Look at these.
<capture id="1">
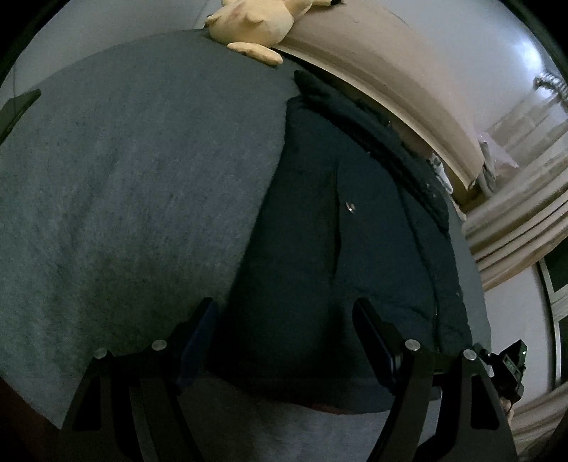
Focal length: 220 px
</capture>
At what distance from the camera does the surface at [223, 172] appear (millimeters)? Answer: 158 mm
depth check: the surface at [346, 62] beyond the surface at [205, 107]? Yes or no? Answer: Yes
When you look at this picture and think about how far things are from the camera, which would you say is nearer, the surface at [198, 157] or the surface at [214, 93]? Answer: The surface at [198, 157]
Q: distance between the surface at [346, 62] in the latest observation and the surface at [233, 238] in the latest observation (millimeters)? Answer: 790 mm
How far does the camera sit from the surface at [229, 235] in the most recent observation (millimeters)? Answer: 138 mm
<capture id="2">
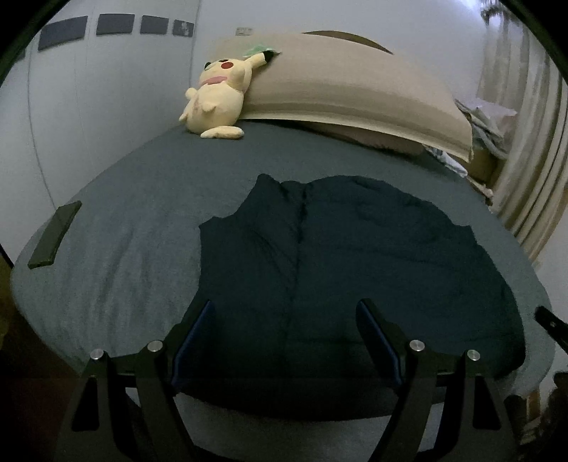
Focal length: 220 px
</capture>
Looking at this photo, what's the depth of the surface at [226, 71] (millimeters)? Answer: 475 mm
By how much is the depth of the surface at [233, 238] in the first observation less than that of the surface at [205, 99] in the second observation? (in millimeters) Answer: 324 mm
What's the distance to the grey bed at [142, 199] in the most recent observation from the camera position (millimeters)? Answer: 280 mm
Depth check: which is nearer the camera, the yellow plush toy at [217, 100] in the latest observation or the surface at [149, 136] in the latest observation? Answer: The yellow plush toy at [217, 100] in the latest observation
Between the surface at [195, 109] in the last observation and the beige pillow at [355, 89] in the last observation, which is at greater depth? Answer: The beige pillow at [355, 89] in the last observation
